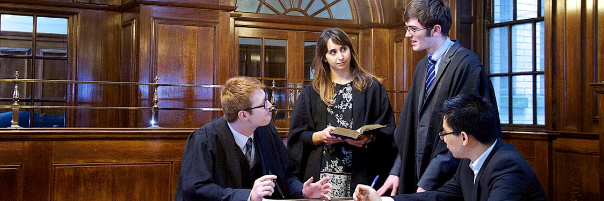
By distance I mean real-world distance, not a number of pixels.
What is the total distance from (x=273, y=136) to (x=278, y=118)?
4239 millimetres

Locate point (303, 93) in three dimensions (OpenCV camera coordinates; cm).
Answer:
(1, -3, 295)

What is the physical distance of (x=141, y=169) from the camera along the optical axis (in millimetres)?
4225

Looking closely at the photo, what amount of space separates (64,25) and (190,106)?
5.53ft

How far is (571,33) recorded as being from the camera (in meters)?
5.17

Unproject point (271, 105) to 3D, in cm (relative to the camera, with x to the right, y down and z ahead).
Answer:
(-12, 2, 242)

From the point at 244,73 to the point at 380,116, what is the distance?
13.4 ft

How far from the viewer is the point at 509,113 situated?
598 cm

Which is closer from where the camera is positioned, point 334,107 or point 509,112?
point 334,107

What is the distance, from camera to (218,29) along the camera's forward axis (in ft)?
20.5

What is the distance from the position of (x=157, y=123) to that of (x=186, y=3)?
129 centimetres

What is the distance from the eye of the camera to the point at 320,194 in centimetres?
221

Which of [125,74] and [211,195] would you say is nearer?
[211,195]

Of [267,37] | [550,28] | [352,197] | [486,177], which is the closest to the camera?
[486,177]

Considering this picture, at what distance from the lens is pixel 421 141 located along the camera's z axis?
7.53 ft

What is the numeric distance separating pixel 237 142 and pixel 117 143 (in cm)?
213

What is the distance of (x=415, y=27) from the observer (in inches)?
92.2

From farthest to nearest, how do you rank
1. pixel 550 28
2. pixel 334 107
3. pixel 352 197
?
pixel 550 28
pixel 334 107
pixel 352 197

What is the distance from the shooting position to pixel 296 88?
5.02 meters

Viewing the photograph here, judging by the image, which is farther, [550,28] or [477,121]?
[550,28]

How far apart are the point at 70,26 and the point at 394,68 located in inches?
143

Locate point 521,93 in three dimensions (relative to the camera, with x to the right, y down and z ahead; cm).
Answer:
(218, -7, 587)

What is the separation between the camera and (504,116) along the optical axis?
19.9ft
